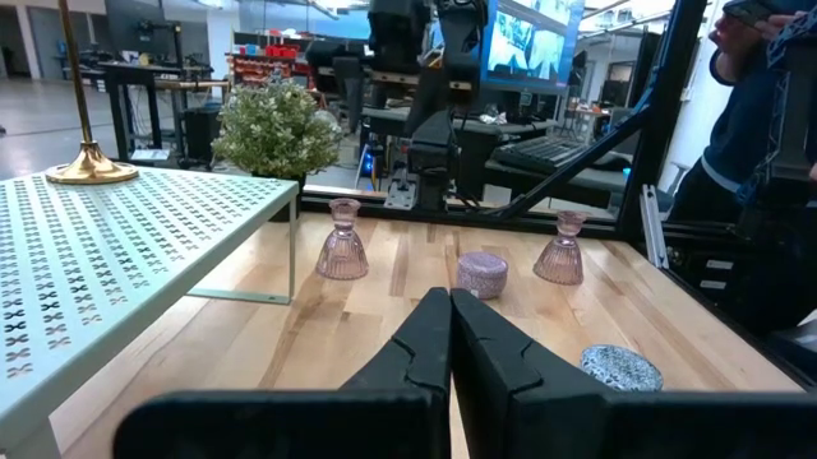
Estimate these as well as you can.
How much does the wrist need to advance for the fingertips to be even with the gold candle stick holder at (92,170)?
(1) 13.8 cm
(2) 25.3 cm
2
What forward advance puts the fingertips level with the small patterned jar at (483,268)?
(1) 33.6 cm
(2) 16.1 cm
1
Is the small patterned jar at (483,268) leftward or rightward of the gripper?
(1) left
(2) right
2
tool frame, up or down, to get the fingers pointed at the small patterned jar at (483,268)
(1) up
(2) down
2
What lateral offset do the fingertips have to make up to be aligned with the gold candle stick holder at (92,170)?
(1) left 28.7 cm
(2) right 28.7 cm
1
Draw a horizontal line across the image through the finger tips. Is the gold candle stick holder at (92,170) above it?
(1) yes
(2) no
1
